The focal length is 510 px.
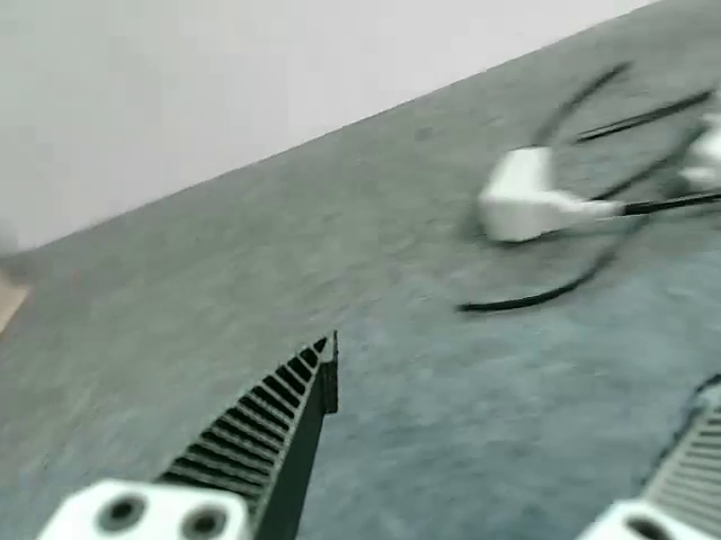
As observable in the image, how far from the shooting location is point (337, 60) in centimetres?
40.3

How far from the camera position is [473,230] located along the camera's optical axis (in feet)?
0.944

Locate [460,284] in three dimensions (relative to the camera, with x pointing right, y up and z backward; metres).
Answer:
(0.052, -0.007, -0.264)

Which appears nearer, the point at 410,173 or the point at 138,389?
the point at 138,389

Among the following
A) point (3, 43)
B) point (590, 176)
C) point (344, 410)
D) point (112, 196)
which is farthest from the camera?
point (112, 196)

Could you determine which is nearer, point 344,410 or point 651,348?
point 651,348

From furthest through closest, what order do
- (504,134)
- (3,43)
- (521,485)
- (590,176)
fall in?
(3,43)
(504,134)
(590,176)
(521,485)

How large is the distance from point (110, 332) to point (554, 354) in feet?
0.951

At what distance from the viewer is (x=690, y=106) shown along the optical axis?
29.0 cm

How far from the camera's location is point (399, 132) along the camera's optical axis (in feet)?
1.290

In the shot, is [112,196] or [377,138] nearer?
[377,138]

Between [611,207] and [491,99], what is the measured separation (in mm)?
174

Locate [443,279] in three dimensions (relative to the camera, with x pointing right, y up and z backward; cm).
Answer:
(4.4, -0.5, -27.0)

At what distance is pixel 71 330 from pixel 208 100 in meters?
0.208

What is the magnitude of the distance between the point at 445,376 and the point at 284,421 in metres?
0.142

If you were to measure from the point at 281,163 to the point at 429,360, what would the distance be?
254 mm

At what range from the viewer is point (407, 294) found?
273 mm

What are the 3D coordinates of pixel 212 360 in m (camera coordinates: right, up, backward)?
(-0.085, -0.052, -0.295)

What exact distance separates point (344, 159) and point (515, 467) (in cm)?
27.0

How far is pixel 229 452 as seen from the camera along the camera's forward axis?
89 mm

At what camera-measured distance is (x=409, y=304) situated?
0.267 metres

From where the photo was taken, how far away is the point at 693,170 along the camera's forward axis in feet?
0.755

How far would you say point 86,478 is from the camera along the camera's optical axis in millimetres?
270
